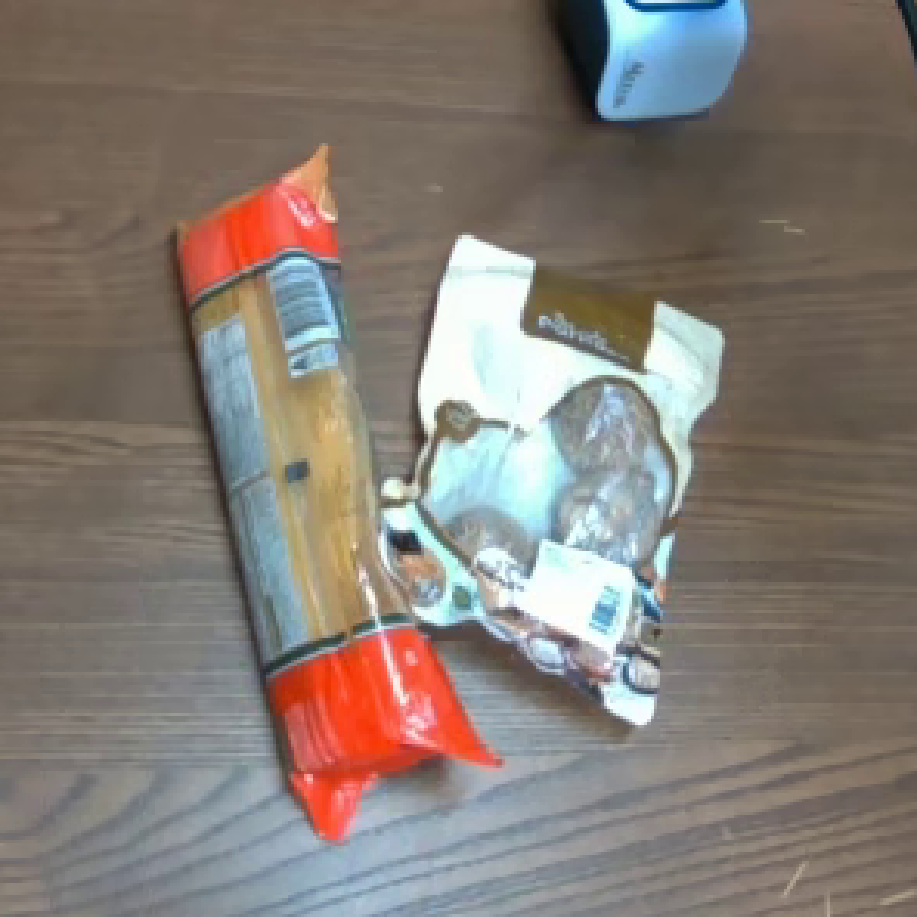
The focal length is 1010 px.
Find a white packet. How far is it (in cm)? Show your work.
Position in the image: (571, 367)
Endpoints: (425, 443), (675, 515)
Size in the image = √((675 - 425)² + (515 - 443)²) = 260 px
True size ≈ 12.6 cm
Depth = focal length · true size / size in the image = 1010 · 12.6 / 260 = 48.9 cm
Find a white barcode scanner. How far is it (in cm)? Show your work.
Position in the image: (655, 13)
Endpoints: (562, 21), (745, 21)
Size in the image = 745 - 562 = 183 px
True size ≈ 10.7 cm
Depth = focal length · true size / size in the image = 1010 · 10.7 / 183 = 59.1 cm
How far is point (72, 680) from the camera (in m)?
0.423
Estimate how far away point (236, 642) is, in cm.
44.2
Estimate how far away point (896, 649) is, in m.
0.500
